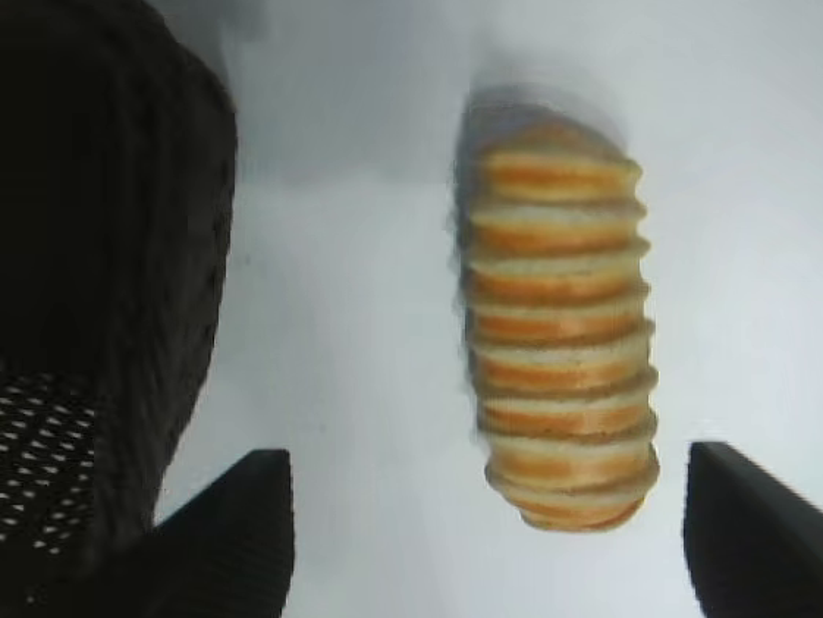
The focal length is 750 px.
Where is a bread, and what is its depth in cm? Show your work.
Position in the image: (558, 341)
Edge pixels: (543, 105), (572, 532)
Size in pixels = √((572 − 543)² + (532 − 105)²) = 428 px
Physical size ≈ 14.1 cm
Depth = focal length × physical size / size in pixels = 750 × 14.1 / 428 = 24.7 cm
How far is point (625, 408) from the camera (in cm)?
23.2
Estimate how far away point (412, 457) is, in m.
0.29
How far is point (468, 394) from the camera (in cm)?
27.9
